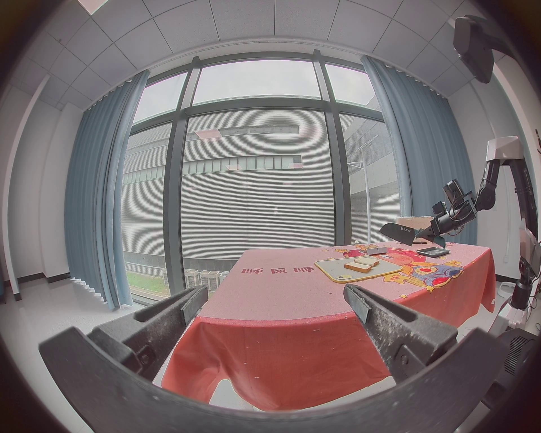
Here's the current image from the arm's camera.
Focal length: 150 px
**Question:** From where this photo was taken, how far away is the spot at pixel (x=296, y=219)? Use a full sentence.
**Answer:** The spot at pixel (x=296, y=219) has a depth from the camera of 1.189 metres.

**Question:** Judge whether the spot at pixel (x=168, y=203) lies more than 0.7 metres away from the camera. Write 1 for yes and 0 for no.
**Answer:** 1

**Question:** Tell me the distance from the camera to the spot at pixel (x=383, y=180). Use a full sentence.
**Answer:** The spot at pixel (x=383, y=180) has a depth from the camera of 1.157 metres.

